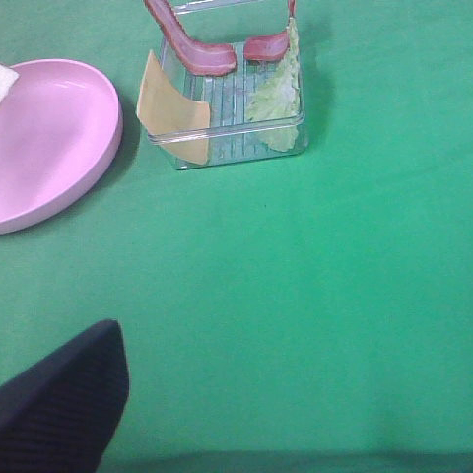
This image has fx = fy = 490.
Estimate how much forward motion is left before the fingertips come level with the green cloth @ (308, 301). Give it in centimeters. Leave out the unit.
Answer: 21.0
